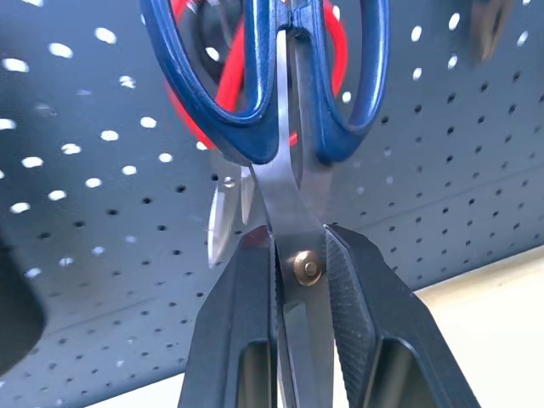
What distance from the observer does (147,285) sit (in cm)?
26.1

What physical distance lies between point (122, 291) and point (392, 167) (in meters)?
0.224

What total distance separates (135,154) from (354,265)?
0.547 feet

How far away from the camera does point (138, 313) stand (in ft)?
0.906

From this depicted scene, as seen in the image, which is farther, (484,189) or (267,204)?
(484,189)

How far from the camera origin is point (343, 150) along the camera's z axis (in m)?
0.100

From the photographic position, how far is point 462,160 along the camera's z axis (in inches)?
9.91

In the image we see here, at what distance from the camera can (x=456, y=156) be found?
0.249 metres

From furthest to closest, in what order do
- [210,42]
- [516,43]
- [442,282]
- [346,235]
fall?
[442,282] → [516,43] → [210,42] → [346,235]

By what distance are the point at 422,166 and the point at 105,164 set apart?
216 mm

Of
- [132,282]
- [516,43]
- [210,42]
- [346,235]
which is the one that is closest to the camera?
[346,235]

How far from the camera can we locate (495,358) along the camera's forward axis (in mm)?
255

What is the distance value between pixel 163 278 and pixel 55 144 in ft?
0.400

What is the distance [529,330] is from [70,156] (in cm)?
35.5

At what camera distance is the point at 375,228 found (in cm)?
27.1

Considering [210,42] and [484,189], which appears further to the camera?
[484,189]

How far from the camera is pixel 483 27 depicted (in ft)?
0.653

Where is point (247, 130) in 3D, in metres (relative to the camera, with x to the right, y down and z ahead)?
(-0.006, -0.019, 0.087)

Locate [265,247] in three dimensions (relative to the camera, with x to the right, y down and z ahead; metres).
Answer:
(-0.002, 0.011, 0.087)

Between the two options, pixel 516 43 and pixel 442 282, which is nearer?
pixel 516 43

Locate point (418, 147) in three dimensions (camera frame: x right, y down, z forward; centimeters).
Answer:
(10.4, -4.1, 23.8)

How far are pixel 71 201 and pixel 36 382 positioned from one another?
0.670ft

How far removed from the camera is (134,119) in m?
0.190
